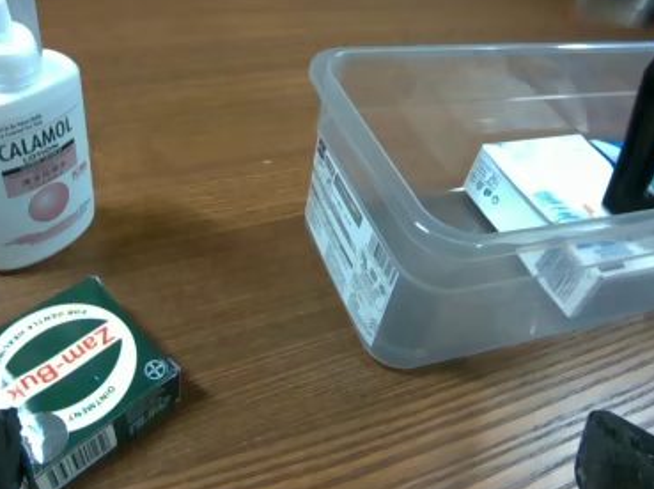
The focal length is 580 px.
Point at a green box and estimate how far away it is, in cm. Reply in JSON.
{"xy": [68, 365], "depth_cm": 21.5}
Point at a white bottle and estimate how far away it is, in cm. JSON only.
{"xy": [6, 117], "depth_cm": 21.8}
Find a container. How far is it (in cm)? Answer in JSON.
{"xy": [447, 298], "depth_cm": 22.4}
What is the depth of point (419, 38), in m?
0.527
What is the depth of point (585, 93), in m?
0.343
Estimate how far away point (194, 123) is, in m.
0.378
